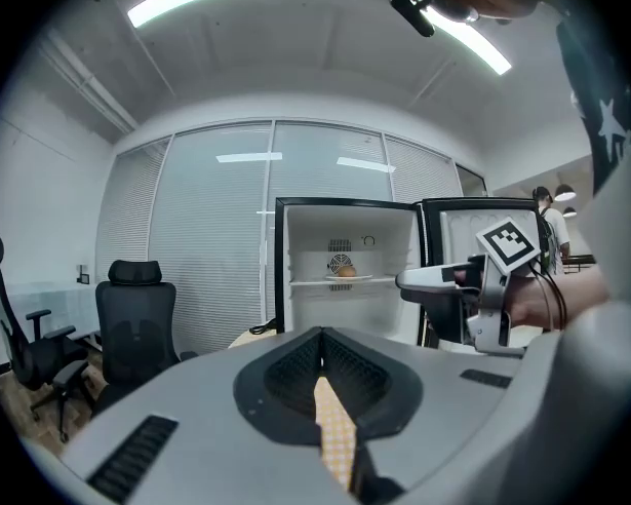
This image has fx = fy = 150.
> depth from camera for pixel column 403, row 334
Approximately 43.4 centimetres.
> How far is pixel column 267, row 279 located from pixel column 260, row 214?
Close to 50.1 centimetres.
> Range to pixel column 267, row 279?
Close to 110.9 centimetres.
